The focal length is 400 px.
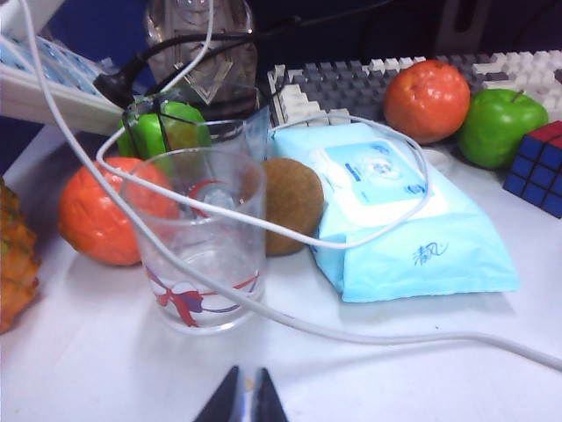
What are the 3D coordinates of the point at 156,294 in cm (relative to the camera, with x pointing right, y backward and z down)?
(-7.9, -23.8, 4.9)

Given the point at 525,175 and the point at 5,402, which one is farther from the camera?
the point at 525,175

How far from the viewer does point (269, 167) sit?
0.893 ft

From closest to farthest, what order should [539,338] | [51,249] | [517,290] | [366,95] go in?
[539,338]
[517,290]
[51,249]
[366,95]

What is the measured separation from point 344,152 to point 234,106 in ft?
0.549

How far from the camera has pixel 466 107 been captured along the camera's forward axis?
368mm

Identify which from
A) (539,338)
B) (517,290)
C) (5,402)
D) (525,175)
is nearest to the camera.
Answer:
(5,402)

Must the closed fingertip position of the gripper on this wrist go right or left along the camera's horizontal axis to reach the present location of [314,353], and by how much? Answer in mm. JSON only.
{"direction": "right", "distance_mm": 25}

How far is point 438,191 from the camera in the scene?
30.1cm

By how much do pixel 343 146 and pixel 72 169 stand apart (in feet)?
0.892

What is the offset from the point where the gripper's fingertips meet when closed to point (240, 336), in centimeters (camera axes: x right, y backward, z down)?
(-2.1, -15.0, 3.8)

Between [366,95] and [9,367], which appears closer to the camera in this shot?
[9,367]

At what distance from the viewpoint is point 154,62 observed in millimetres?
437

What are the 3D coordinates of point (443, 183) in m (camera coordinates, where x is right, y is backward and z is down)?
(0.119, -0.309, -0.022)

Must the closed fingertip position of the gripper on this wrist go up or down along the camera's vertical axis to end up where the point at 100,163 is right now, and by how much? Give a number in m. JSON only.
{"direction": "up", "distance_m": 0.068}

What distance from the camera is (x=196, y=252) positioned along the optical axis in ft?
0.680

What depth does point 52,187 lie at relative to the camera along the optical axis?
0.377m

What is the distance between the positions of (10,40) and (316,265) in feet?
0.886

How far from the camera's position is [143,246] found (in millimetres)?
213

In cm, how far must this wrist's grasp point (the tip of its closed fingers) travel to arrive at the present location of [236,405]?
1.4

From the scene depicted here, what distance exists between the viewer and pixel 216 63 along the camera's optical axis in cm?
43.5

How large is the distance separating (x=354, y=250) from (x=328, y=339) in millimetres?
57

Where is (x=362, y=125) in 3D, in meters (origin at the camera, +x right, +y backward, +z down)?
(0.069, -0.376, -0.082)

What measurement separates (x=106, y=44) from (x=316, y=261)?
39.7 cm

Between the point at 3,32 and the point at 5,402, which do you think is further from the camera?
the point at 3,32

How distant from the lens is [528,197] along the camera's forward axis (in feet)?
1.157

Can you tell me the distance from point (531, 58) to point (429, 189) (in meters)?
0.351
